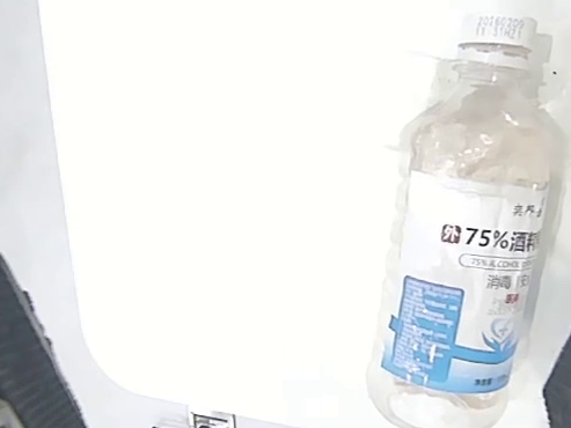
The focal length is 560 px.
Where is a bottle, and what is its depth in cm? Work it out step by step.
Location: (482, 155)
Edge pixels: (397, 215), (541, 236)
Apparent span = √((541 - 397)² + (236 - 215)²) = 146 px
Actual span ≈ 5.9 cm
Depth = focal length × actual span / apparent span = 560 × 5.9 / 146 = 22.6 cm
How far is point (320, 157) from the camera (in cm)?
29.9
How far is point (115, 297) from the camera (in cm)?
38.3
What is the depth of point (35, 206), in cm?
124.1
